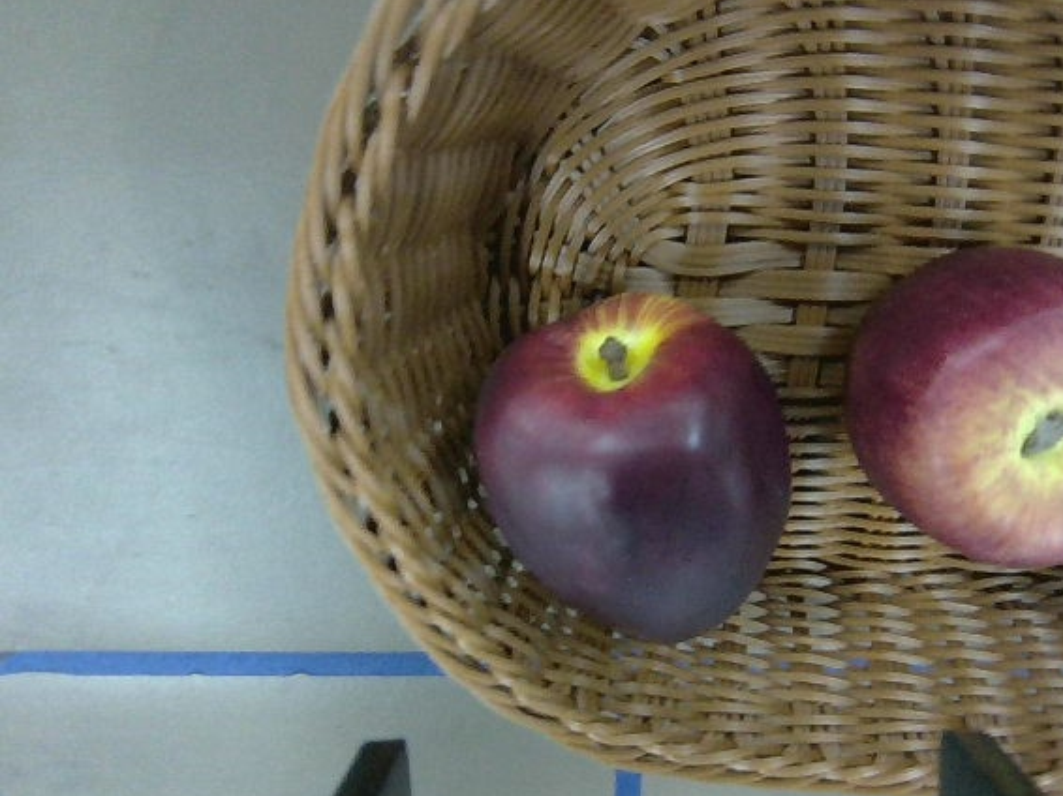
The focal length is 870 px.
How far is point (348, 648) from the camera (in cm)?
29.6
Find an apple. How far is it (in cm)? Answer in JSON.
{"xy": [631, 443], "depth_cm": 18.8}
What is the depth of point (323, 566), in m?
0.284
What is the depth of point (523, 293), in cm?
24.5
